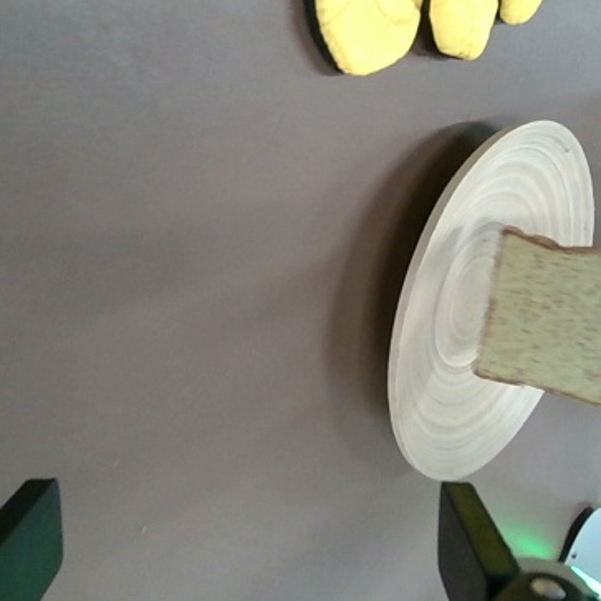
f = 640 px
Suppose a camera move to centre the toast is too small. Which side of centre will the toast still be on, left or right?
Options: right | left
right
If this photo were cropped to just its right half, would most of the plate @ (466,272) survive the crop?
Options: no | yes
yes
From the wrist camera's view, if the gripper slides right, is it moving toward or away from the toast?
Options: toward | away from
toward
